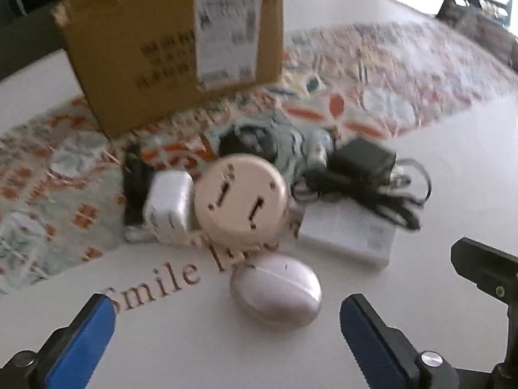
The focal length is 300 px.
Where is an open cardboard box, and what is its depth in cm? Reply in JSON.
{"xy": [176, 42], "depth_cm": 25.9}
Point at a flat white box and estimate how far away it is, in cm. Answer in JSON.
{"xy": [348, 232], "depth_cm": 21.5}
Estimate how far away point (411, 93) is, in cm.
33.8
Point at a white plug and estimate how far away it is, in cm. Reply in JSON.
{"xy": [169, 208], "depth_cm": 20.7}
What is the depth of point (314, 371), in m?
0.178
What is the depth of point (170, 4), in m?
0.225
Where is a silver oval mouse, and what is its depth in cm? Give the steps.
Location: (275, 289)
Endpoints: (236, 268), (320, 309)
Apparent size = √((320 − 236)² + (309 − 268)²) = 93 px
Physical size ≈ 6.1 cm
Depth = focal length × physical size / apparent size = 300 × 6.1 / 93 = 19.7 cm
